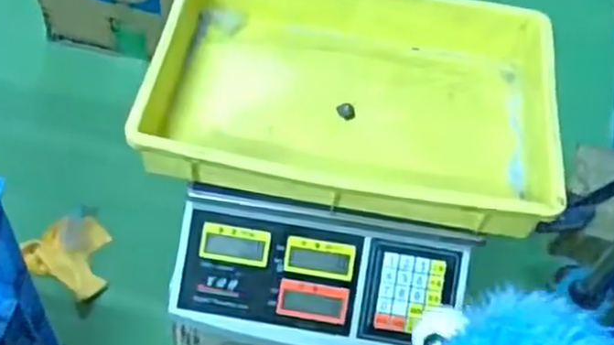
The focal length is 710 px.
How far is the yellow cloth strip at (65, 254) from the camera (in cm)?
111.3
